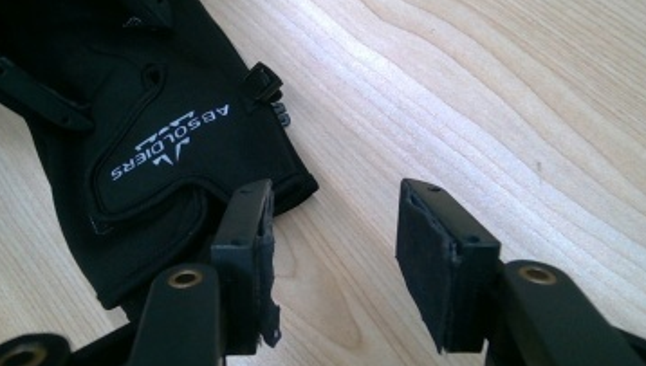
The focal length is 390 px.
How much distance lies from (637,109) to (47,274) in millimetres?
259

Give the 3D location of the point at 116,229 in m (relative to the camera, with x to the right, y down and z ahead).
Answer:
(-0.077, 0.017, 0.141)

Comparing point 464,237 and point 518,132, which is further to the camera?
point 518,132

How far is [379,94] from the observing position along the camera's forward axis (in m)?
0.18

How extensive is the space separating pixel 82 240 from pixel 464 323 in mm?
135

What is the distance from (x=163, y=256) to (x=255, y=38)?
112mm

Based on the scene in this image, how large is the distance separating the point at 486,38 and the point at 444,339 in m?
0.15

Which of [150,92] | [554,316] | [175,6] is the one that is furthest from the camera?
[175,6]

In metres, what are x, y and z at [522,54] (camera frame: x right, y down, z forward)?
(0.089, -0.058, 0.180)

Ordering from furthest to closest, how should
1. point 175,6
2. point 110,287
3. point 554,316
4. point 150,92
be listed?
point 175,6
point 150,92
point 110,287
point 554,316

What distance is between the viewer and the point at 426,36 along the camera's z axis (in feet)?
0.60

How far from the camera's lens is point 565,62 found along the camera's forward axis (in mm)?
179

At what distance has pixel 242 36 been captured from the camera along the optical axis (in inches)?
7.30

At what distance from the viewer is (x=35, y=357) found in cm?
5.3

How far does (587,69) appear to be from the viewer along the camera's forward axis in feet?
0.58

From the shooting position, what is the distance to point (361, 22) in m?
0.19

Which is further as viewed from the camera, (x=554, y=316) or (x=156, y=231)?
(x=156, y=231)

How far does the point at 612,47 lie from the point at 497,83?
0.05 m

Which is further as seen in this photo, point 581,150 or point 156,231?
point 581,150

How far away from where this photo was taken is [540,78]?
0.582 ft

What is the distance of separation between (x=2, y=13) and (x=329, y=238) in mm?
184

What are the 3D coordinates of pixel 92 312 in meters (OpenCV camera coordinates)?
(-0.094, 0.053, 0.153)

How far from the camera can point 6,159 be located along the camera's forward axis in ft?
0.56
